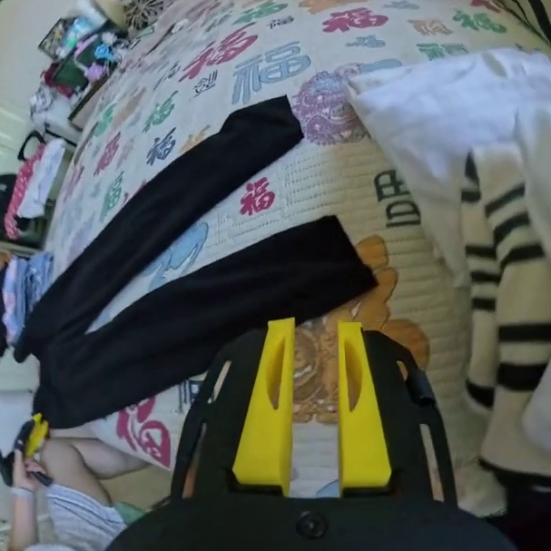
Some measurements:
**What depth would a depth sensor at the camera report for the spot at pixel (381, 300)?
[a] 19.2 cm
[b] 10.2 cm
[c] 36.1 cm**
a

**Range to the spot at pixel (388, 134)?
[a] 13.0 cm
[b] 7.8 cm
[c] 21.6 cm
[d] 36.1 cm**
a

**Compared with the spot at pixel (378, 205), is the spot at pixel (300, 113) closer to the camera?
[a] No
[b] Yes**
a

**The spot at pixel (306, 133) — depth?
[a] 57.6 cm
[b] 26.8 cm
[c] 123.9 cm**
b

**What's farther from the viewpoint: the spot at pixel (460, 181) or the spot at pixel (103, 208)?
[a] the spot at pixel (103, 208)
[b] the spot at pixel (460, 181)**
a

